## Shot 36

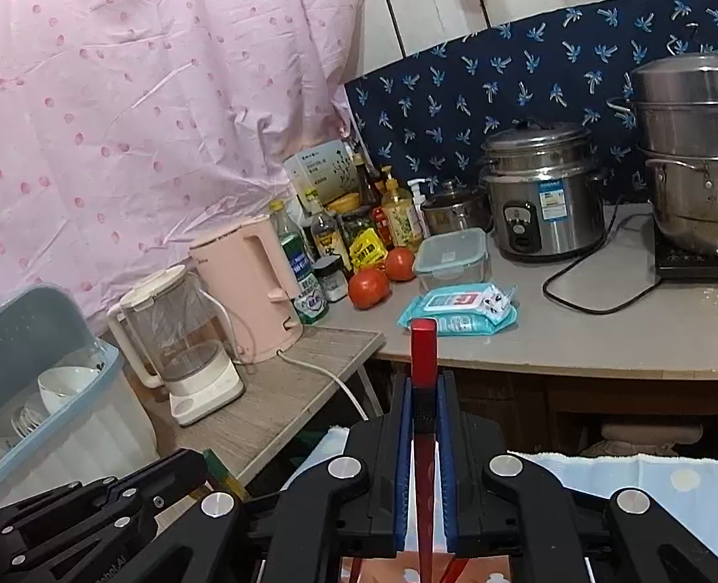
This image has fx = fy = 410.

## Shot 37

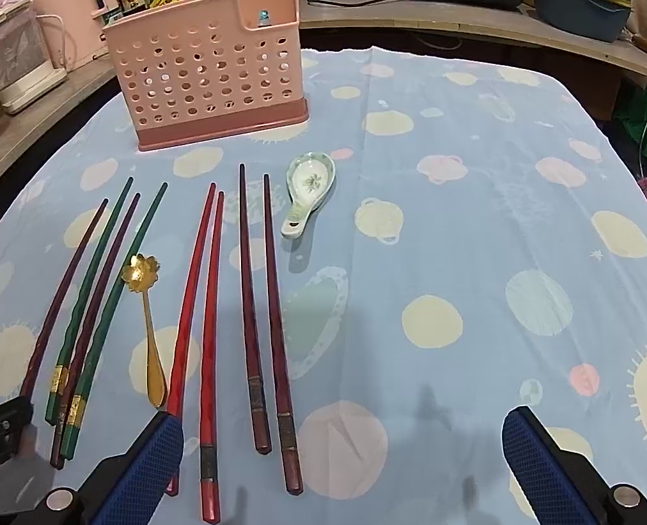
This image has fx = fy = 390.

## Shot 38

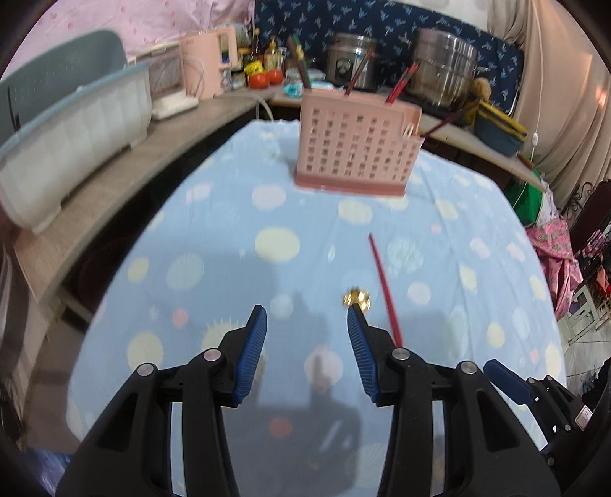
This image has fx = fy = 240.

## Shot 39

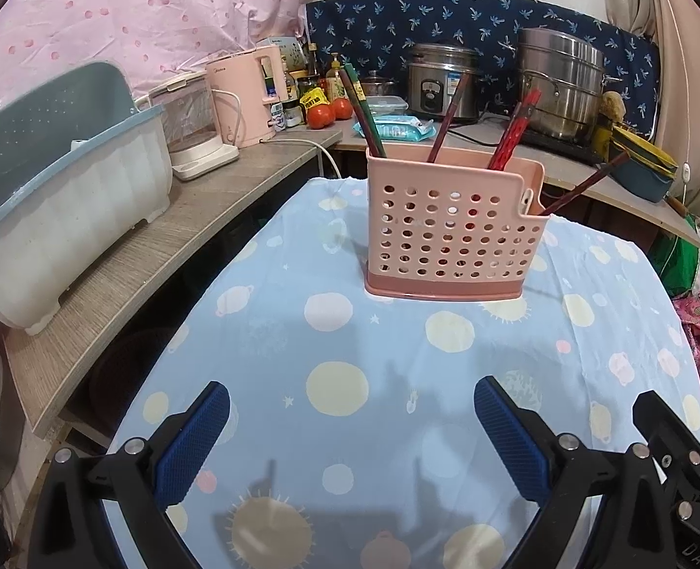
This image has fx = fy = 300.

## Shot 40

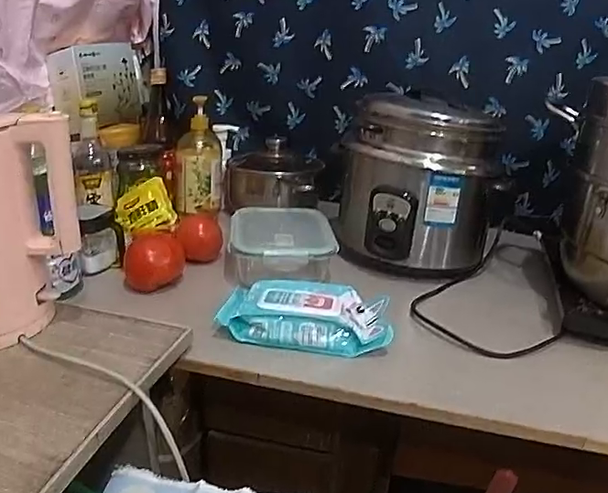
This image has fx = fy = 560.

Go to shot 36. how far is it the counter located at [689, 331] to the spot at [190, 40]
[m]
1.148 m.
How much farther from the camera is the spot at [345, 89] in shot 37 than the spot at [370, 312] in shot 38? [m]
0.206 m.
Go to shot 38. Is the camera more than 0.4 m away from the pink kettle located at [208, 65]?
Yep.
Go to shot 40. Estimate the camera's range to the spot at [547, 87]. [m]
0.949 m.
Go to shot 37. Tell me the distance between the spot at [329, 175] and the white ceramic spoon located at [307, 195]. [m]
0.025 m.
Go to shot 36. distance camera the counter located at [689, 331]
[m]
0.434 m.
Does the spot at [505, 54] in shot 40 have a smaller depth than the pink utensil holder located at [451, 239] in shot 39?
Nope.
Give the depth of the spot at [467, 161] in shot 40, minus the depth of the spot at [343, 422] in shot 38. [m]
0.640 m.
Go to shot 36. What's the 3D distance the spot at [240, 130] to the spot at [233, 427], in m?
0.708 m.
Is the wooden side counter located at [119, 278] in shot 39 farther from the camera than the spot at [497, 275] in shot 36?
Nope.
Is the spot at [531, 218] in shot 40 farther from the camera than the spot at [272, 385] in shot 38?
Yep.
